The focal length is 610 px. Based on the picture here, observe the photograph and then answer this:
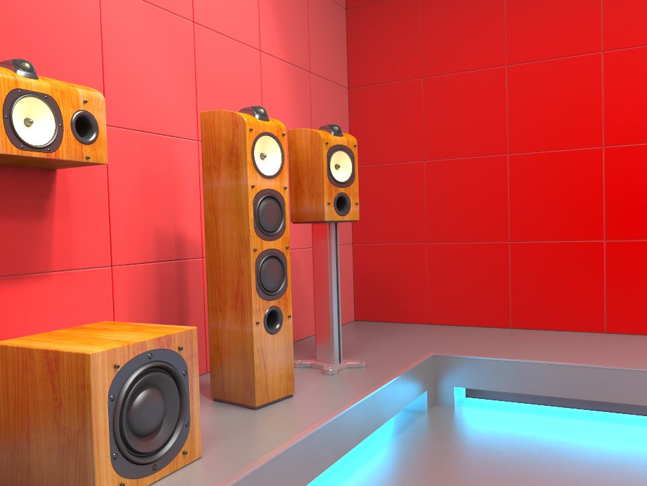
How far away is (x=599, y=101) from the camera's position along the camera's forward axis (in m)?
3.22

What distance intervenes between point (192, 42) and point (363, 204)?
1653 millimetres

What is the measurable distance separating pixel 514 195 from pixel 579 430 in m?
1.42

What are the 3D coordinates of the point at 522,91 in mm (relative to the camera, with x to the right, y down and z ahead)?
(1117, -851, 3406)

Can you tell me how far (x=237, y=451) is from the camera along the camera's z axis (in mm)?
1698

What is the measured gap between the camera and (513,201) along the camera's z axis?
3448mm

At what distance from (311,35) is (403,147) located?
0.86 meters

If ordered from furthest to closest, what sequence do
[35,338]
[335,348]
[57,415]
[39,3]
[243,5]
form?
[243,5] > [335,348] > [39,3] > [35,338] > [57,415]

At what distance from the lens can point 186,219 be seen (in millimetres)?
2535

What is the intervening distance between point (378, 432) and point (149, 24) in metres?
1.88

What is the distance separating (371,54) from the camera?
151 inches

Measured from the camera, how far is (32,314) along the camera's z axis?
1901mm

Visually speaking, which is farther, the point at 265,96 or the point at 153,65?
the point at 265,96

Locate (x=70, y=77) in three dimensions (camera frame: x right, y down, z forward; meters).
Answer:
(-0.84, -0.55, 2.04)

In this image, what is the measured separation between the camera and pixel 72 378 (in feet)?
4.48

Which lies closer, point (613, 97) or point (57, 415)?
point (57, 415)

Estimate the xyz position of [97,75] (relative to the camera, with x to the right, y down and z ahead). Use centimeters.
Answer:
(-79, -59, 214)

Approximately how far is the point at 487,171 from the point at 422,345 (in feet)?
3.69

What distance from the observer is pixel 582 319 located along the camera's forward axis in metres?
3.30

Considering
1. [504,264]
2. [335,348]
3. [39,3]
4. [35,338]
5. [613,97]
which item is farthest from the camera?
[504,264]

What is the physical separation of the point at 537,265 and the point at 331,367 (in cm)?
149

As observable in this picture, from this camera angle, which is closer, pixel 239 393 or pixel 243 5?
pixel 239 393

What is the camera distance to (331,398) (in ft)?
7.17
